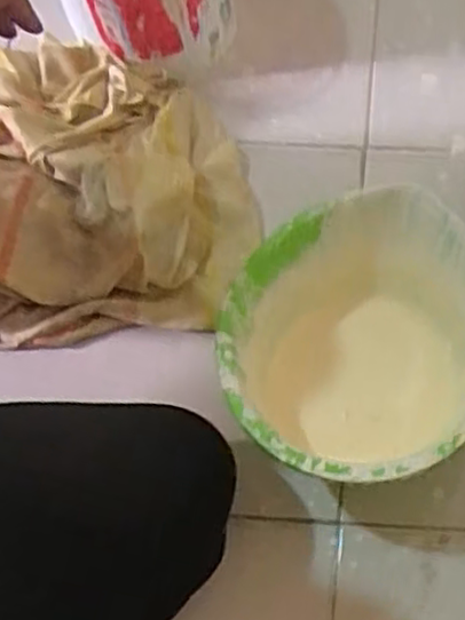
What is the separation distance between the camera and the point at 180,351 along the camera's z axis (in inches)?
29.91

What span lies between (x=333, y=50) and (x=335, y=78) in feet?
0.552

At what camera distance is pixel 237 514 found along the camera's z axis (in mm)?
676

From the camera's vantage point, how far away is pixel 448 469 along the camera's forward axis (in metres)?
0.665

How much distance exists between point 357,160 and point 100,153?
26.6 centimetres

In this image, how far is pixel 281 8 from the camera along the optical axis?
1.043 m

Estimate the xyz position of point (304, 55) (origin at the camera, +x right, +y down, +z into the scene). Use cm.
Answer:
(9.9, -31.2, 105.5)

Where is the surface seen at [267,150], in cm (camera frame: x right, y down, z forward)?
(4.3, -16.6, 88.9)

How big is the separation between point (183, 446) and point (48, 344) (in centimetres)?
20.3

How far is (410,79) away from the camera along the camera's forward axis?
911mm

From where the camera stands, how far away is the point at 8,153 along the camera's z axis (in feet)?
2.960

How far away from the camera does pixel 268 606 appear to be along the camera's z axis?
25.29 inches

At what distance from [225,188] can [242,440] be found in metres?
0.297

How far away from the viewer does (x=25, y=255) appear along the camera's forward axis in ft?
2.660

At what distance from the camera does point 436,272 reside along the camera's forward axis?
675 mm

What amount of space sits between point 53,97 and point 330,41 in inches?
13.89

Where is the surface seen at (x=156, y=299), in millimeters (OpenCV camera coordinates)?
(-70, -5, 766)
